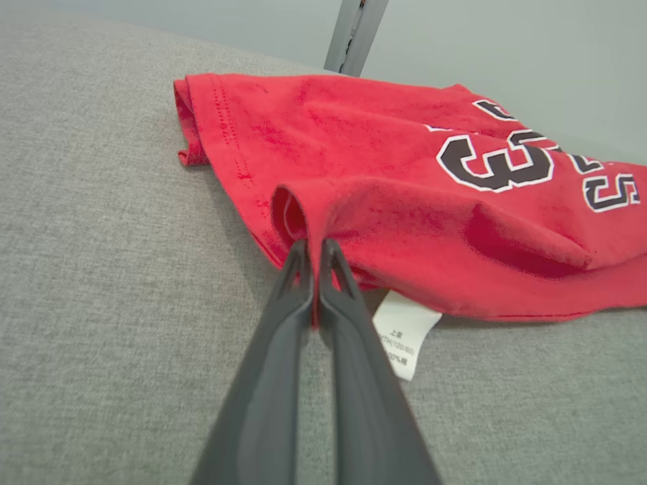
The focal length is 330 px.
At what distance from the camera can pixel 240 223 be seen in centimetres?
16.3

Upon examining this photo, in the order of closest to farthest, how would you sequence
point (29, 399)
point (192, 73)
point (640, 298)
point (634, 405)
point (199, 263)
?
point (29, 399) → point (199, 263) → point (634, 405) → point (640, 298) → point (192, 73)

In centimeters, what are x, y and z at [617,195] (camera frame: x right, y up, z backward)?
(19.5, 3.1, -21.9)

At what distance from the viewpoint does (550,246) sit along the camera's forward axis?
17.2cm

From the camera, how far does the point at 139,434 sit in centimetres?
10.3

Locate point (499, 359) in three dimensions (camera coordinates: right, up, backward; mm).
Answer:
(84, -55, -161)

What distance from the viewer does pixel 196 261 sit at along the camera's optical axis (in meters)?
0.14

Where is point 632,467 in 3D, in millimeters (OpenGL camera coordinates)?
(142, -104, -150)

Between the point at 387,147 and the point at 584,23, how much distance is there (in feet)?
2.41

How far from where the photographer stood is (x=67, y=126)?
0.557 ft

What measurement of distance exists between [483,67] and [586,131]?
37.8 centimetres

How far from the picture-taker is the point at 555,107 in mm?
761

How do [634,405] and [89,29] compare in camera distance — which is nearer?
[634,405]

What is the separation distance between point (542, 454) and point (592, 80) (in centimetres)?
89.3

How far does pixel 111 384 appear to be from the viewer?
0.11 meters

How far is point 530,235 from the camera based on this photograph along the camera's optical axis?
167mm

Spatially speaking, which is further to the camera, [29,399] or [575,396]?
[575,396]

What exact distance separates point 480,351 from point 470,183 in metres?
0.10

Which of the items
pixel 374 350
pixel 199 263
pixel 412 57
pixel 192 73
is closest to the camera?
pixel 374 350

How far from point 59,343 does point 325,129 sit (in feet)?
0.55

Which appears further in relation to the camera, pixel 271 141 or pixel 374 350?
pixel 271 141

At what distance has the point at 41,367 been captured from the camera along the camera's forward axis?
104 millimetres

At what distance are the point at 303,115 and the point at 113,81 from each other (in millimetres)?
134
